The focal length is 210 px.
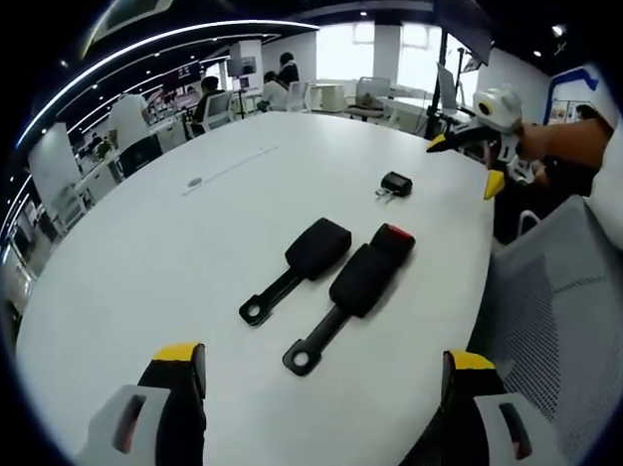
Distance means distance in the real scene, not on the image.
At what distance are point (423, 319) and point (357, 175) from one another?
0.304 m

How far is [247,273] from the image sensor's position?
0.811ft

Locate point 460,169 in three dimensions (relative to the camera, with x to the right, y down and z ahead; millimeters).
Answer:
(409, -188, 465)

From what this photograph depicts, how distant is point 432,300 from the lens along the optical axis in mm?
206

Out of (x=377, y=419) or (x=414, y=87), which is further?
(x=414, y=87)

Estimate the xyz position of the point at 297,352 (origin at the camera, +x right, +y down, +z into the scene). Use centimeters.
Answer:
(-1.4, 10.9, 17.2)

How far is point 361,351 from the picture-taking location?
6.87 inches

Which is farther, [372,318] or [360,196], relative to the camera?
[360,196]

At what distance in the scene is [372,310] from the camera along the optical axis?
205 mm

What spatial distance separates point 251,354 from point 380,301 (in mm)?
146

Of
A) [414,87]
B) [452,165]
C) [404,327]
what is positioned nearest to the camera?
[404,327]

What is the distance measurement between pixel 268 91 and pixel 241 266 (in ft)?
8.820

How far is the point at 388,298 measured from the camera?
0.703 ft

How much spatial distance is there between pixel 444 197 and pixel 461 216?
0.059 meters

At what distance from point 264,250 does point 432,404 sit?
266 mm

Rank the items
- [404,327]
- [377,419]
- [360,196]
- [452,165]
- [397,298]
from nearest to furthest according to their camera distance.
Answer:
[377,419]
[404,327]
[397,298]
[360,196]
[452,165]

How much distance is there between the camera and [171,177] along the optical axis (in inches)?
19.11

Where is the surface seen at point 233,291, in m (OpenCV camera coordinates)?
(-0.092, 0.067, 0.228)

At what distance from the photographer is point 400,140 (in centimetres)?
59.6

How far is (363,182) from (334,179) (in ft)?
0.183

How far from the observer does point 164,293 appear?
0.224 meters

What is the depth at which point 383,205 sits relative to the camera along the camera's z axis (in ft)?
1.103

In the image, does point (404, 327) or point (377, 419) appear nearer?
point (377, 419)
